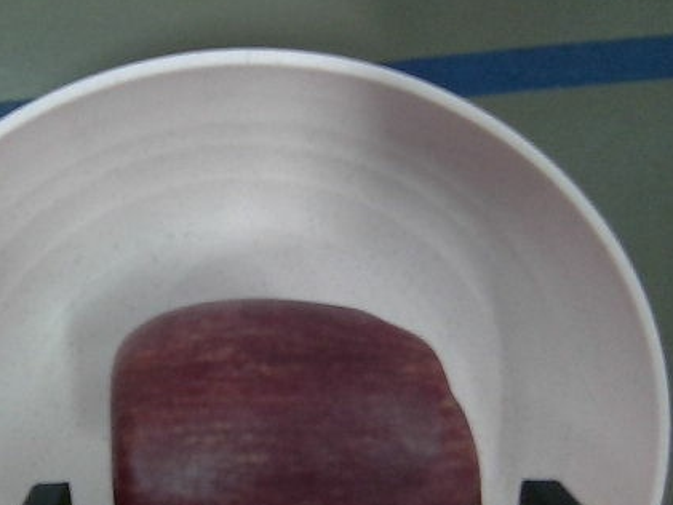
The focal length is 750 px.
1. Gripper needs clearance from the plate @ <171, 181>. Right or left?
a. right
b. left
a. right
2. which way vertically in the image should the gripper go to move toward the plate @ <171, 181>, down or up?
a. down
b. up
b. up
